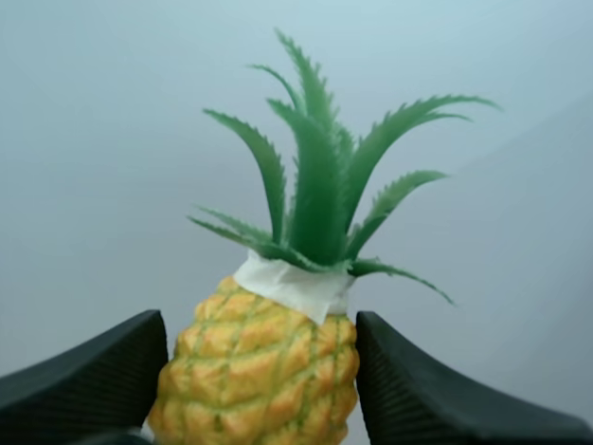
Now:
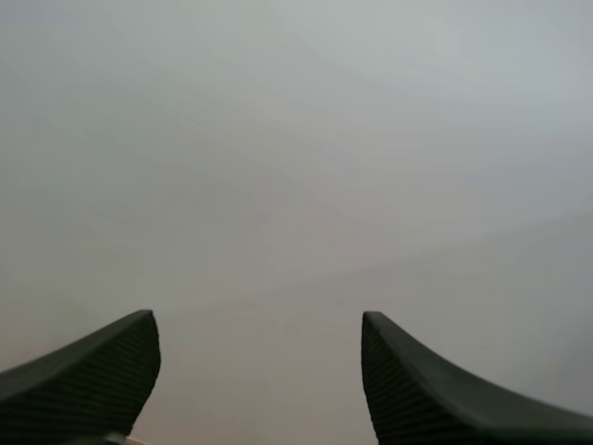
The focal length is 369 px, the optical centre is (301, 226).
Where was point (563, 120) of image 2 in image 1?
[525, 9]
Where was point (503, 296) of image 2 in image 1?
[515, 219]
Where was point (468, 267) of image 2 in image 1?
[469, 197]
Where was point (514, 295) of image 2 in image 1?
[527, 214]
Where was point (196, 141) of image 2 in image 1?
[145, 146]
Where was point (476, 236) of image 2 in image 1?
[468, 162]
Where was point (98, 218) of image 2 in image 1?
[71, 256]
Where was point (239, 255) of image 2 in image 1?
[225, 254]
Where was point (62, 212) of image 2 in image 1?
[32, 260]
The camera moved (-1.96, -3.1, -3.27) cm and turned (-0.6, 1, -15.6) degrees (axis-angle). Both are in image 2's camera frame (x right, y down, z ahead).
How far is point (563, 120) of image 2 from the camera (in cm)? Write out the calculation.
In image 1: (525, 9)
Lens distortion: small
Corrected for the turn = (525, 9) rotated by (0.6, -1, 15.6) degrees = (568, 74)
Shift in y = 74 − 120 = -46 px
Pixels from centre = 74 − 226 = -152 px
Depth = (focal length × move down − pixels from centre × move ahead) / shift = (369 × (-3.1) − (-152) × (-3.27)) / (-46) = (-1143.9 − 497.04) / (-46) = -1640.94 / (-46) = 35.7 cm
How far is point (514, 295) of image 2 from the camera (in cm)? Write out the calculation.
In image 1: (527, 214)
Lens distortion: small
Corrected for the turn = (527, 214) rotated by (0.6, -1, 15.6) degrees = (514, 270)
Shift in y = 270 − 295 = -25 px
Pixels from centre = 270 − 226 = 44 px
Depth = (focal length × move down − pixels from centre × move ahead) / shift = (369 × (-3.1) − 44 × (-3.27)) / (-25) = (-1143.9 − (-143.88)) / (-25) = -1000.02 / (-25) = 40.0 cm
